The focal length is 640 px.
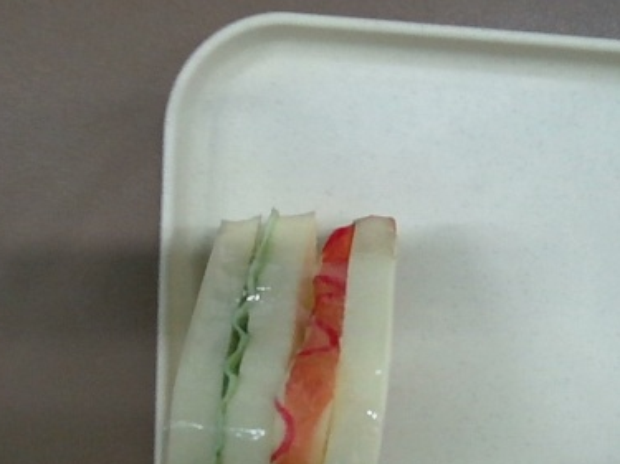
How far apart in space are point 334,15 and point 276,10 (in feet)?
0.059

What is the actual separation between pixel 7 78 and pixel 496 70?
0.153m

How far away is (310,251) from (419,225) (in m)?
0.055

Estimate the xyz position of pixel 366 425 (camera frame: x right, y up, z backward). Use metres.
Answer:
(0.012, -0.040, -0.128)

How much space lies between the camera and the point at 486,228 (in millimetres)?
200

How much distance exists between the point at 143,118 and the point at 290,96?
0.047 m

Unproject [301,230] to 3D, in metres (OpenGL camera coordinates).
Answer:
(-0.002, 0.000, -0.165)

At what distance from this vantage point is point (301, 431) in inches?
4.93

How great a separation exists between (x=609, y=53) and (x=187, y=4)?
12.9 centimetres

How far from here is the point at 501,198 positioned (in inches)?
7.85

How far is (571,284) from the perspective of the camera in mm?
198

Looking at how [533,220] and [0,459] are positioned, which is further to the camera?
[0,459]

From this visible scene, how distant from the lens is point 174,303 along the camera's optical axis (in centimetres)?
20.4

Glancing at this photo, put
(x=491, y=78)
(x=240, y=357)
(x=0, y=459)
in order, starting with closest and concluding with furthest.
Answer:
(x=240, y=357) < (x=491, y=78) < (x=0, y=459)

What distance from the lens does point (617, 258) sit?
0.197 meters

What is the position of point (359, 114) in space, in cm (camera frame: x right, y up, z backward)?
(1.6, 3.6, -20.3)

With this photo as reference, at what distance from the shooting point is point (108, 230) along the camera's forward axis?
21.4cm

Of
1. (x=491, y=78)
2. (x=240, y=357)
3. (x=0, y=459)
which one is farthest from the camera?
(x=0, y=459)

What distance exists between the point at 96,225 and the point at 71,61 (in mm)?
51

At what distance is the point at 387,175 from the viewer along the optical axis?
7.97 inches

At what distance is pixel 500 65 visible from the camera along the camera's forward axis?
19.8 cm

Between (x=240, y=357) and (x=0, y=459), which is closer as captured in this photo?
(x=240, y=357)

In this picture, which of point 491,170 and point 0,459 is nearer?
point 491,170
